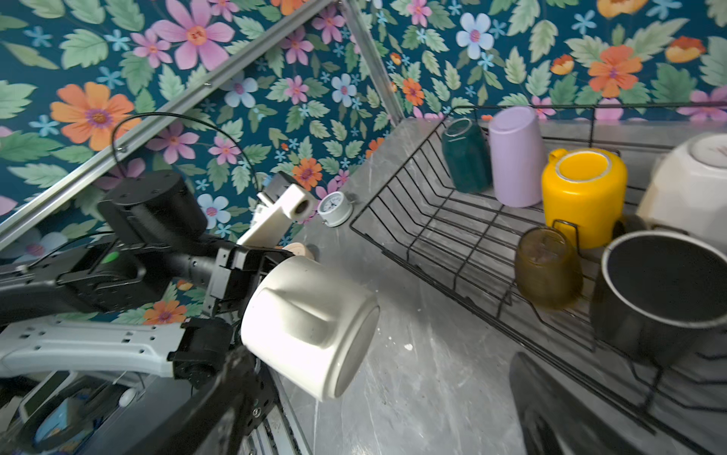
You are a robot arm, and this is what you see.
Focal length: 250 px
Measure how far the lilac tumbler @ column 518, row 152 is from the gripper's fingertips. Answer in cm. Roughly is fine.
36 cm

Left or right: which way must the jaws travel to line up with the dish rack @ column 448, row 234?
right

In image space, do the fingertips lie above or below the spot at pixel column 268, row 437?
above

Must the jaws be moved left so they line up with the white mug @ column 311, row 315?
yes

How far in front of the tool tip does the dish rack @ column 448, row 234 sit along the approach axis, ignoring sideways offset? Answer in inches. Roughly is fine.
14 in

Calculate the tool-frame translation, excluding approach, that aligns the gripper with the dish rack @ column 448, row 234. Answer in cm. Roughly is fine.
13 cm to the right, 15 cm down

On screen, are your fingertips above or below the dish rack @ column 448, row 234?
below

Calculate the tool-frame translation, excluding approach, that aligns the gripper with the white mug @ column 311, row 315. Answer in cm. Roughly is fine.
4 cm to the left, 4 cm down

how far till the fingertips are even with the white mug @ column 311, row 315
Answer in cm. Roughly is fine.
6 cm

